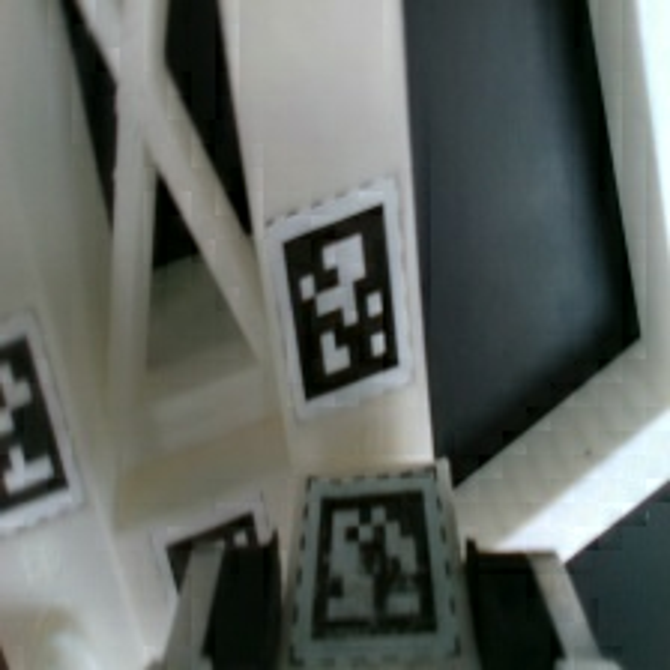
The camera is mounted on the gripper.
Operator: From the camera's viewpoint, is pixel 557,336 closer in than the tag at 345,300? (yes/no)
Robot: No.
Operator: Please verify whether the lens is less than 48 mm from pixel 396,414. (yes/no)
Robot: No.
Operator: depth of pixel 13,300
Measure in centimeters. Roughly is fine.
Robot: 9 cm.
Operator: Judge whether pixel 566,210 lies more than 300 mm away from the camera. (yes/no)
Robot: No.
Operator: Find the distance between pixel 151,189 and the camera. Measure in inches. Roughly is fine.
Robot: 4 in.
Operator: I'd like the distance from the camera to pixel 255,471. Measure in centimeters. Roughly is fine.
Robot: 11 cm.
